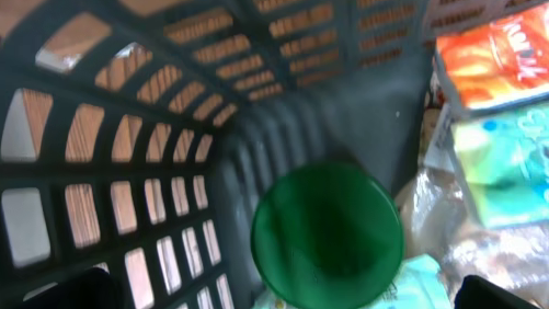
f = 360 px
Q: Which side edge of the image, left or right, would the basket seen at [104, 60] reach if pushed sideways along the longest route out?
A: right
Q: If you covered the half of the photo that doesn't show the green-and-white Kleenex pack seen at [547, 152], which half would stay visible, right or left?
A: right
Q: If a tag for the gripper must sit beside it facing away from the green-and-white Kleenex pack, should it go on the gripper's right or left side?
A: left
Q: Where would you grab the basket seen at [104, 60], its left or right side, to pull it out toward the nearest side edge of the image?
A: left
